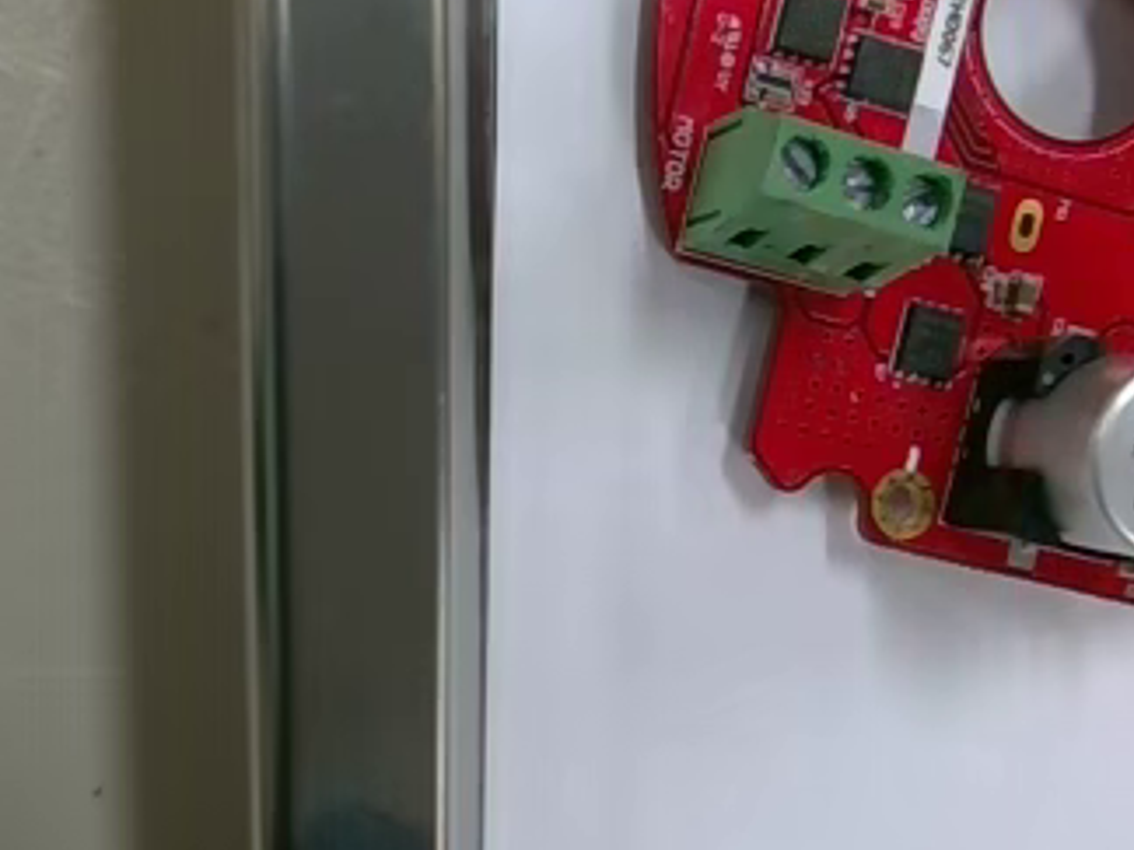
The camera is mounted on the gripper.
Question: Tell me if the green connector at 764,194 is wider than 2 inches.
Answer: No.

